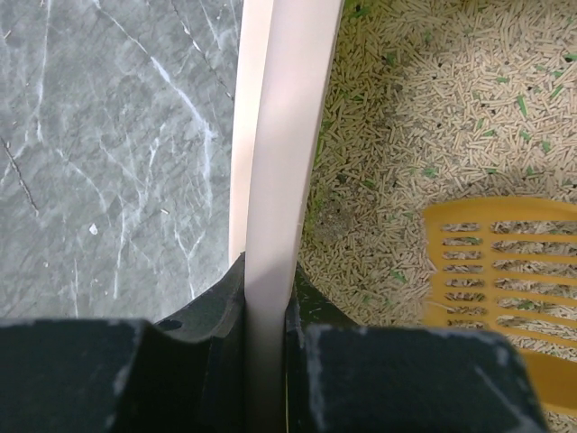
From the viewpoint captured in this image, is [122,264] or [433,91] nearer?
[433,91]

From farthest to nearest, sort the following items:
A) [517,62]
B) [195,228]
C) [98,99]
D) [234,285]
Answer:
1. [98,99]
2. [195,228]
3. [517,62]
4. [234,285]

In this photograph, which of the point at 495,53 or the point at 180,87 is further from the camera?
the point at 180,87

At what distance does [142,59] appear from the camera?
1.083 feet

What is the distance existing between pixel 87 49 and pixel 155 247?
20.9cm

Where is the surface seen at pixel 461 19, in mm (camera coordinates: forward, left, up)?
(200, -100, 114)

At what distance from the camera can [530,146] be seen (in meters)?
0.21

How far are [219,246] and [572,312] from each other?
25.6 cm

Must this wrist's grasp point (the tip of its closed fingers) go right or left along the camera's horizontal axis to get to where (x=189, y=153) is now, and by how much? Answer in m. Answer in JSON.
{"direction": "left", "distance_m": 0.082}

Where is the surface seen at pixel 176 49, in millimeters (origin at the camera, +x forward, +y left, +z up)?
(323, 102, 157)

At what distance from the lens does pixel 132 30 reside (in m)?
0.33

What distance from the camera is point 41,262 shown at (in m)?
0.35

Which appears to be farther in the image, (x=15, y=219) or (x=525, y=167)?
(x=15, y=219)

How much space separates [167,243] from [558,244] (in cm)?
29.5

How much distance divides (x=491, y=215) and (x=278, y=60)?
19.7cm

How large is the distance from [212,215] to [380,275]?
0.15 m

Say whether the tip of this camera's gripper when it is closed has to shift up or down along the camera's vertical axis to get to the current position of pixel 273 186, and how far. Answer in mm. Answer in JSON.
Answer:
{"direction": "up", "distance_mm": 25}

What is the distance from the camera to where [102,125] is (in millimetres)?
337

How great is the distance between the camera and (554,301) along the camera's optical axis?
8.66 inches

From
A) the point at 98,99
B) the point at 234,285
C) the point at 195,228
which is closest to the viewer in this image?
the point at 234,285

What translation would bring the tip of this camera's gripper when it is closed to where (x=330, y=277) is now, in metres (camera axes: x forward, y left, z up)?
(0.085, -0.035, -0.021)

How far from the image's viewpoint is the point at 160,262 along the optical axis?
319 mm

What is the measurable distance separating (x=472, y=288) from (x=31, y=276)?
0.40 metres

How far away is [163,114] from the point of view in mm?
324

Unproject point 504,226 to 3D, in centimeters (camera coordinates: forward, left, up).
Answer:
(22.0, -13.7, -0.5)

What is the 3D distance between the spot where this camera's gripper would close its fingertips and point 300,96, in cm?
8.5

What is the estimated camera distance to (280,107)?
0.08 meters
